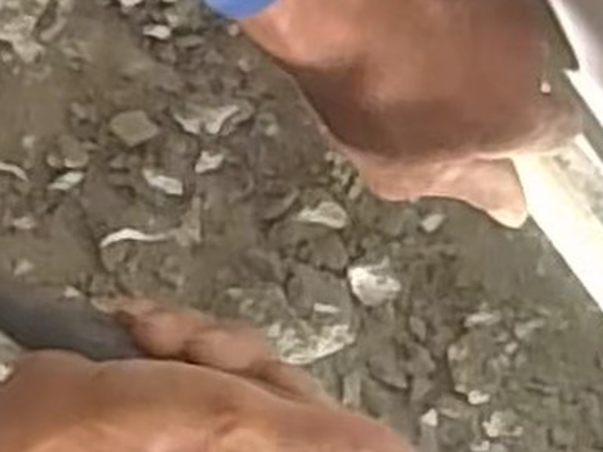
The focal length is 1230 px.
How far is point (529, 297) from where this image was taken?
601 millimetres

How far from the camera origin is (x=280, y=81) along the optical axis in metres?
0.62

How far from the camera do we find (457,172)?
0.48m

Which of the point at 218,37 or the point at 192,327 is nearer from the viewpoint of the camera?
the point at 192,327

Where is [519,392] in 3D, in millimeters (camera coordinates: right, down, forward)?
(104, 79, 586)

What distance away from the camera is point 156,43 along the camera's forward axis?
0.64 meters

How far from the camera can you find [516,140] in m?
0.46

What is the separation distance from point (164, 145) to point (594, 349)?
0.765 ft

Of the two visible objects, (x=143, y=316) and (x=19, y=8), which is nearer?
(x=143, y=316)

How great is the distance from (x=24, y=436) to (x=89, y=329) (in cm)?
6.1

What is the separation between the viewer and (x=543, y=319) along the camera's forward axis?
0.60m

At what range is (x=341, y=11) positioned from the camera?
425 millimetres

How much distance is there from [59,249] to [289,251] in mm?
114

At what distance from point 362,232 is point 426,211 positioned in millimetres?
33

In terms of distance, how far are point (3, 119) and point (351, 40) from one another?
25.8 centimetres

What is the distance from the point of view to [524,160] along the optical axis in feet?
1.61

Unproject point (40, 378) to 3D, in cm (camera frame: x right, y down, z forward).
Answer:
(-8.8, 5.1, 41.1)

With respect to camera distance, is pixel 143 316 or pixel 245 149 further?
pixel 245 149

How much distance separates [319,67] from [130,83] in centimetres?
21.7

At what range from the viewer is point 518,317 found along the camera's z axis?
1.959 ft

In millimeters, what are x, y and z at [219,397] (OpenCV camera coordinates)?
(-26, 55, 393)
